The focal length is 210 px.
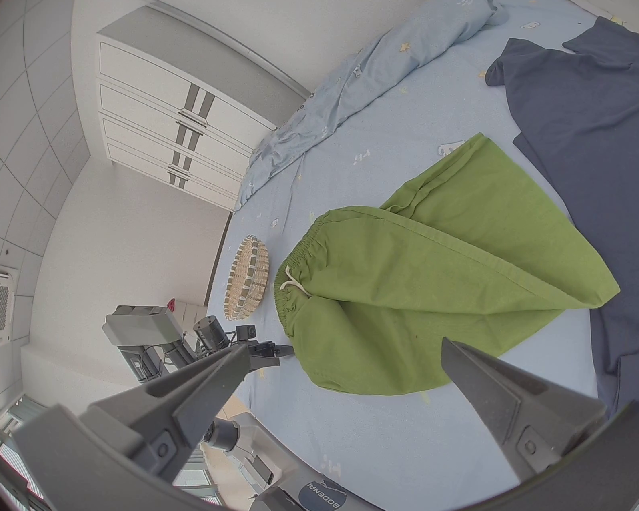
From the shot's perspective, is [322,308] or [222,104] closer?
[322,308]

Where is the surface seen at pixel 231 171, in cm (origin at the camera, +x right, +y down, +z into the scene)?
(-82.0, -76.2, 176.2)

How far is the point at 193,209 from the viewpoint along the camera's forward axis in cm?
263.9

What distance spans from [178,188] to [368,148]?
97.79 inches

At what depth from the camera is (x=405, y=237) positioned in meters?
0.292

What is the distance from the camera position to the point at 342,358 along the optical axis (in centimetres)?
28.2

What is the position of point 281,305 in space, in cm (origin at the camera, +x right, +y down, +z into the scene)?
(-7.6, 9.9, 40.6)

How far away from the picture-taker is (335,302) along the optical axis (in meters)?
0.338

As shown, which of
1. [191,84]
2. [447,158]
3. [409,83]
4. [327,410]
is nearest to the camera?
[447,158]

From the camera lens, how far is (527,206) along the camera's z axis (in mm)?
168

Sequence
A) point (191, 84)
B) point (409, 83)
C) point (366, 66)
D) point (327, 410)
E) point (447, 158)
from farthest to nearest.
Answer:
point (191, 84) → point (366, 66) → point (409, 83) → point (327, 410) → point (447, 158)

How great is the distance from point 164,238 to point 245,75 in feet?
7.768

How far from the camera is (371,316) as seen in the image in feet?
0.985

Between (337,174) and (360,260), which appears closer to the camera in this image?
(360,260)

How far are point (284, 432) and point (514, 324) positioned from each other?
47.7 centimetres

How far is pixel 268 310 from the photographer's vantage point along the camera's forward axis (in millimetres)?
575

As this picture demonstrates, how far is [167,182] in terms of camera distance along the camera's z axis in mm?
2011

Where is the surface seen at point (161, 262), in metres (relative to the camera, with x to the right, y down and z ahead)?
(-2.237, 0.118, 2.572)

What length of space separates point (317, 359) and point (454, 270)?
0.243 metres

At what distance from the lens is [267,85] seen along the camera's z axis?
124.3cm

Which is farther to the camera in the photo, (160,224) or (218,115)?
(160,224)

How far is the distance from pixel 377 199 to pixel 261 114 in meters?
1.260

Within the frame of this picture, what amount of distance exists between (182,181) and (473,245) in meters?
2.572
